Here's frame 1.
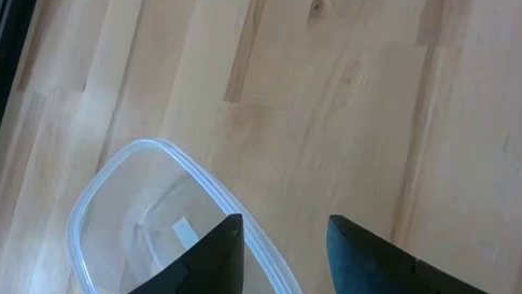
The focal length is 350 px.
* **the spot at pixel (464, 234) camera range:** 16.3 cm
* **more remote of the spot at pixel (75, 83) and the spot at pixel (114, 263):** the spot at pixel (75, 83)
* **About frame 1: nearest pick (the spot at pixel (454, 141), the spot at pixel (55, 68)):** the spot at pixel (454, 141)
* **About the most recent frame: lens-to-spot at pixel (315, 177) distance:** 19.4 cm
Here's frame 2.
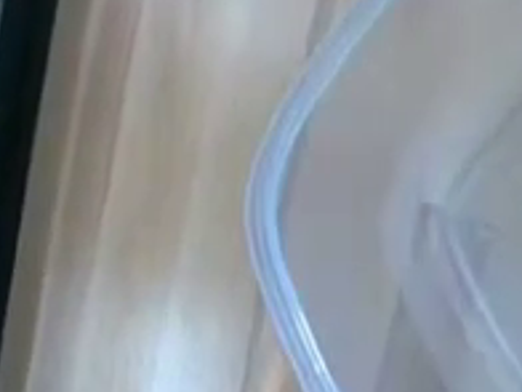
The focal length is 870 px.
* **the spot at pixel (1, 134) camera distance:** 33.5 cm
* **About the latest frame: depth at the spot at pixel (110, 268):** 29.9 cm
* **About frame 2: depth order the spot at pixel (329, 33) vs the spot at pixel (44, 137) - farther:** the spot at pixel (44, 137)
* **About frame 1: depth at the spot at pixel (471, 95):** 17.4 cm
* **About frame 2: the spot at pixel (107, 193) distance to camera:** 30.1 cm
